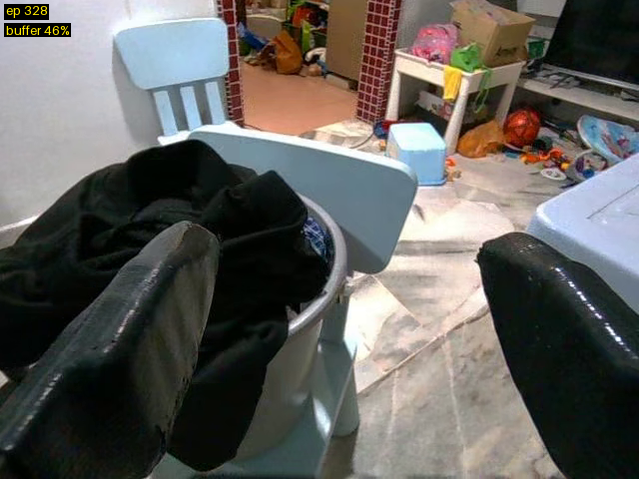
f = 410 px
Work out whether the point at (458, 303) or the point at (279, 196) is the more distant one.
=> point at (458, 303)
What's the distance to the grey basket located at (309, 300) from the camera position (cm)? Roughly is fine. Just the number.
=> 43
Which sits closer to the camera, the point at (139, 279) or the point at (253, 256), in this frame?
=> point at (139, 279)
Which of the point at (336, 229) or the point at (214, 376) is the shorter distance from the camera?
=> point at (214, 376)
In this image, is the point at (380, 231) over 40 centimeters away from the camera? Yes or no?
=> yes
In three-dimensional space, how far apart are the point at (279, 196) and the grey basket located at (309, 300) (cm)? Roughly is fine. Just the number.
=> 12
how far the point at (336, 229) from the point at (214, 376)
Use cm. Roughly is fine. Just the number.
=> 25
